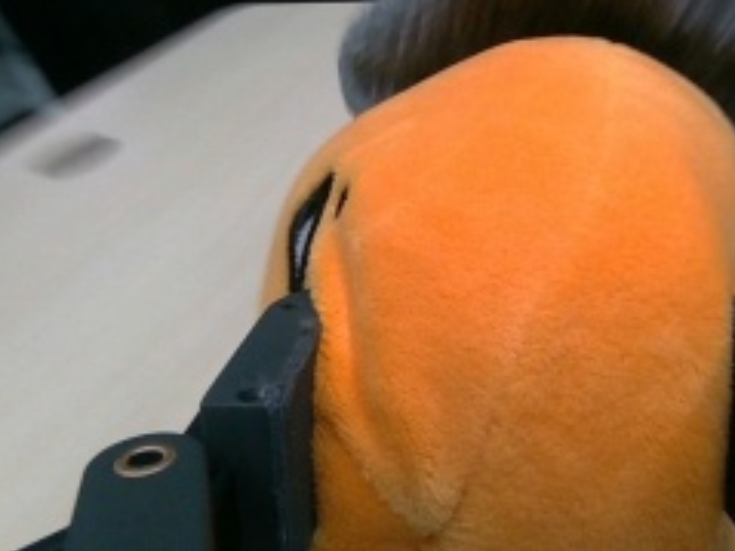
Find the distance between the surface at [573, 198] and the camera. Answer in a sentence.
The camera depth at the surface at [573, 198] is 3.2 in.

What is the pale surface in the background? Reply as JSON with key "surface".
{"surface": "light tabletop"}

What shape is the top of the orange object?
Rounded, like a dome

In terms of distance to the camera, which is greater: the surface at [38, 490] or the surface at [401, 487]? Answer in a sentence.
Of the surface at [38, 490] and the surface at [401, 487], the more remote from the camera is the surface at [38, 490].

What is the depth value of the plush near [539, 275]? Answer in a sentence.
From the look of it, the plush near [539, 275] is 3.1 in from the camera.

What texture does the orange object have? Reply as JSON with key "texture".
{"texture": "soft and fuzzy"}

